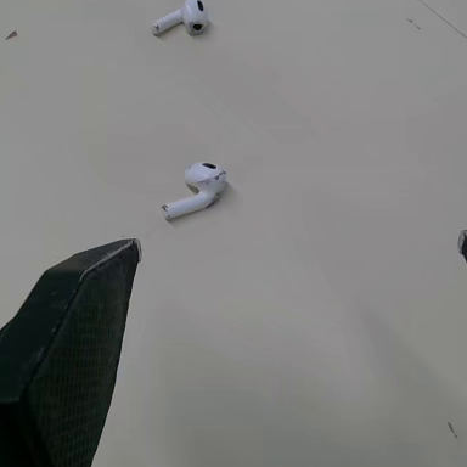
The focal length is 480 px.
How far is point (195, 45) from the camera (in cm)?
24.0
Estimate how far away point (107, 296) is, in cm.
8.3
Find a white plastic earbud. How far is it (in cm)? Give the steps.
Position in the image: (204, 178)
Opposite edges: (182, 215), (214, 166)
Apparent size = √((214 - 182)² + (215 - 166)²) = 59 px
Actual size ≈ 2.3 cm
Depth = focal length · actual size / apparent size = 480 · 2.3 / 59 = 18.7 cm
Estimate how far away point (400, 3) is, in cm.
28.1
